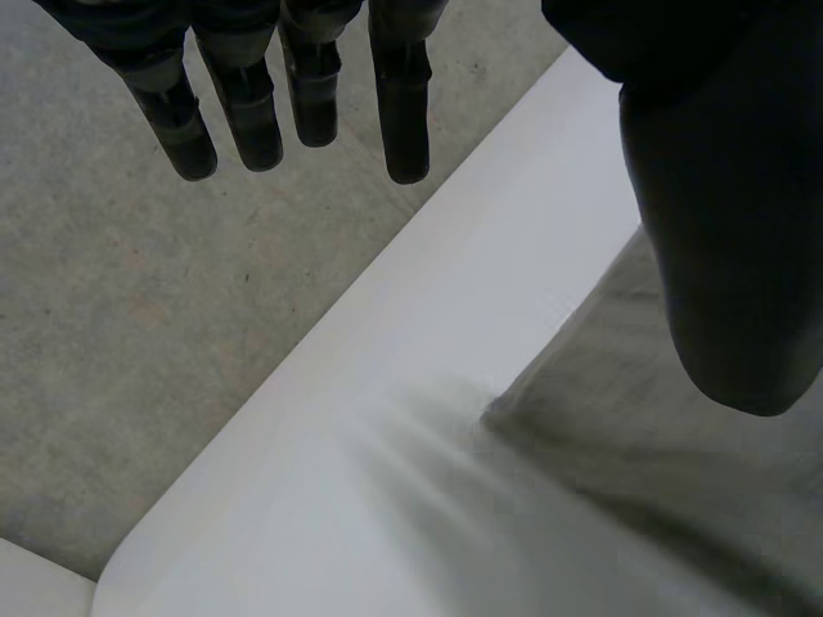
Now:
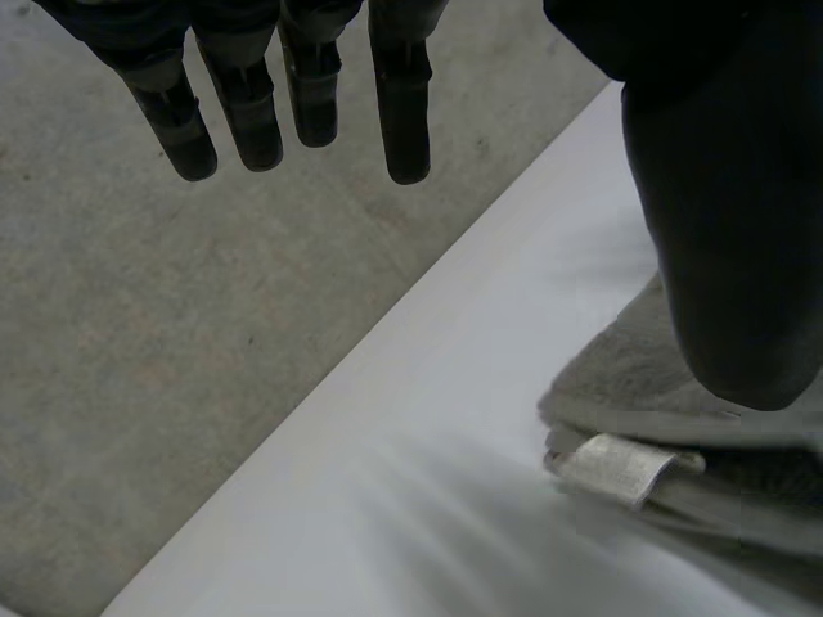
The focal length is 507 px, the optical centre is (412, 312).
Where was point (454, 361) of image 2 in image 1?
[458, 283]
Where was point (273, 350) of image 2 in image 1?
[270, 286]
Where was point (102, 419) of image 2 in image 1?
[99, 360]
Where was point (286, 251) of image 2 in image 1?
[278, 183]
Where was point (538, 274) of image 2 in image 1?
[542, 191]
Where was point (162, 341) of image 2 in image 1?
[156, 279]
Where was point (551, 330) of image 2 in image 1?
[559, 242]
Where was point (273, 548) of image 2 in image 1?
[282, 474]
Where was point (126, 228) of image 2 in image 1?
[109, 160]
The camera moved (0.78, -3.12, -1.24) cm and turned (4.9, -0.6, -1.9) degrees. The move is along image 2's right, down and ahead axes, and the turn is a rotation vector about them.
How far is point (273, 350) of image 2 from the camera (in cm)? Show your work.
In image 1: (270, 286)
Lens distortion: small
Without the rotation = (270, 286) rotated by (-4.9, 0.6, 1.9) degrees = (276, 325)
Parallax in y = 325 - 350 = -25 px
Pixels from centre = 325 - 312 = 13 px
Depth = (focal length · move down - pixels from centre · move ahead) / parallax = (507 · (-3.12) - 13 · (-1.24)) / (-25) = (-1581.84 - (-16.12)) / (-25) = -1565.72 / (-25) = 62.6 cm
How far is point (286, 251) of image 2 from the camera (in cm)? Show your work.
In image 1: (278, 183)
Lens distortion: small
Without the rotation = (278, 183) rotated by (-4.9, 0.6, 1.9) degrees = (290, 224)
Parallax in y = 224 - 251 = -27 px
Pixels from centre = 224 - 312 = -88 px
Depth = (focal length · move down - pixels from centre · move ahead) / parallax = (507 · (-3.12) - (-88) · (-1.24)) / (-27) = (-1581.84 - 109.12) / (-27) = -1690.96 / (-27) = 62.6 cm
